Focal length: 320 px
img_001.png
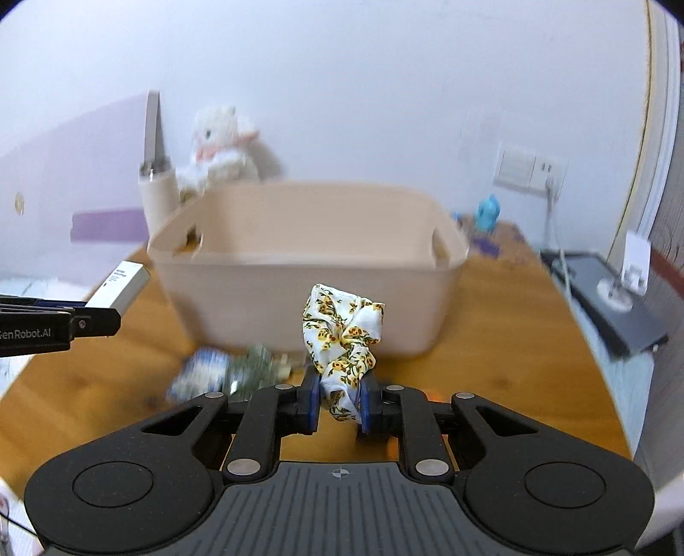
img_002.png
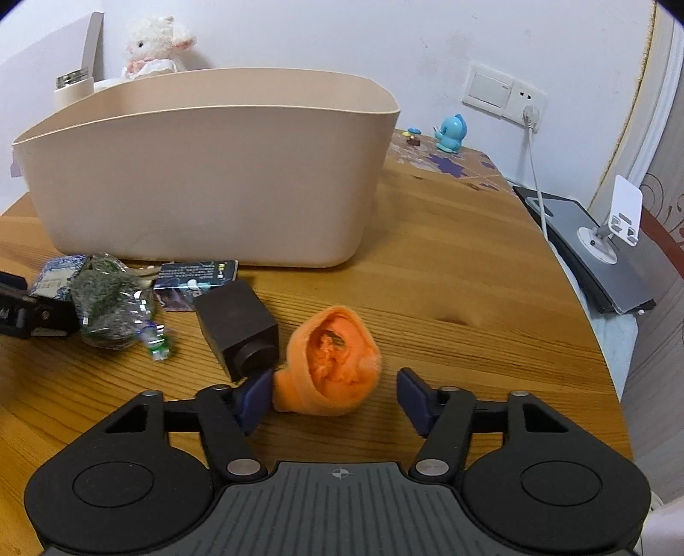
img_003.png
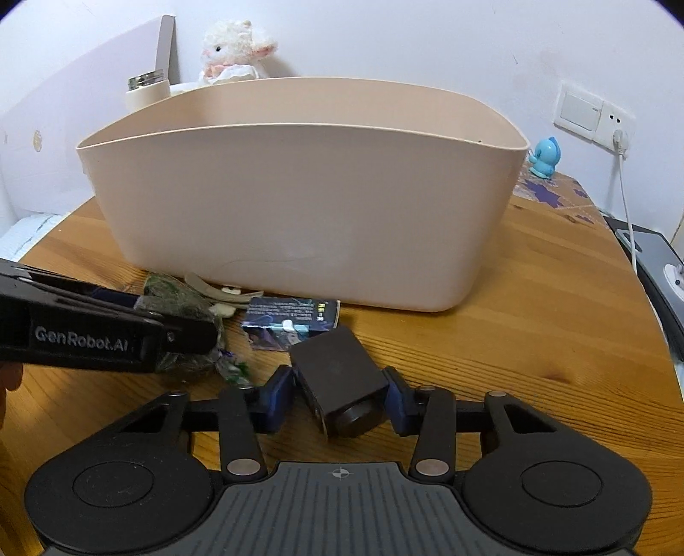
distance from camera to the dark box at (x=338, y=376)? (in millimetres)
About 124 mm from the camera.
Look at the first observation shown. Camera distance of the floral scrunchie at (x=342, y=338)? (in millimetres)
The floral scrunchie at (x=342, y=338) sits about 141 mm away.
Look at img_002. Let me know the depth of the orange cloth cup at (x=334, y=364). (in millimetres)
Its depth is about 134 mm.
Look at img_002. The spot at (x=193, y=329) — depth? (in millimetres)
182 mm.
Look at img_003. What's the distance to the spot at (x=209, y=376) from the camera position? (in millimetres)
168 mm, roughly.
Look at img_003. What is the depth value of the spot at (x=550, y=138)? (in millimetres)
It's roughly 386 mm from the lens.
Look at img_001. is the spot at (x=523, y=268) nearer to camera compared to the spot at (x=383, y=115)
Yes
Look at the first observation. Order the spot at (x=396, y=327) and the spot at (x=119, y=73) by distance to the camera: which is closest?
The spot at (x=396, y=327), it seems.
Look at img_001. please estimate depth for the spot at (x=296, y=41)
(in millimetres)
It's 488 mm away.
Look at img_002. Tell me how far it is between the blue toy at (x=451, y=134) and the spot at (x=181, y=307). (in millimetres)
approx 496 mm
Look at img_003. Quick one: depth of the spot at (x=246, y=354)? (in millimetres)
It's 181 mm away.
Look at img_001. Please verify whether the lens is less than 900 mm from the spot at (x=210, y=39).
Yes
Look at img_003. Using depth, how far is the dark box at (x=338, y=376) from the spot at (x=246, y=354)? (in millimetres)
I get 79 mm.
